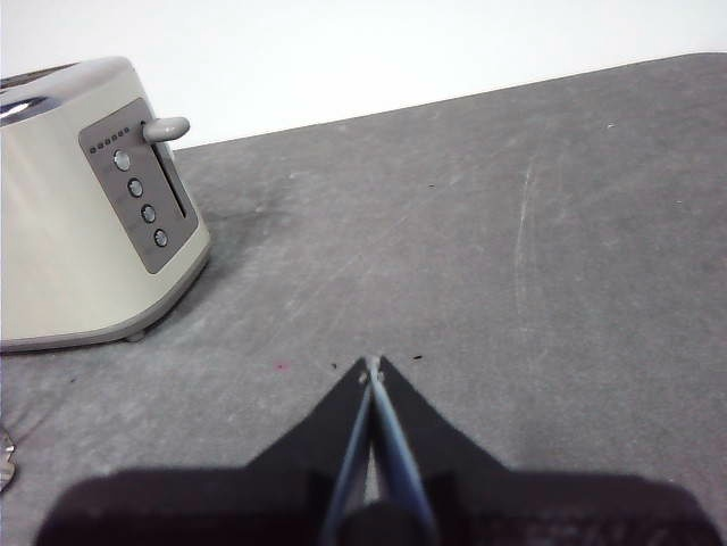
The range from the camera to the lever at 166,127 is 363 millimetres.
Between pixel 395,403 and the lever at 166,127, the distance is 327 millimetres.
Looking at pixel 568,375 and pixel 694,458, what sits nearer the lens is pixel 694,458.
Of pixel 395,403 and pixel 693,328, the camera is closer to pixel 395,403.
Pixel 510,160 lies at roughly 507 millimetres from the camera.
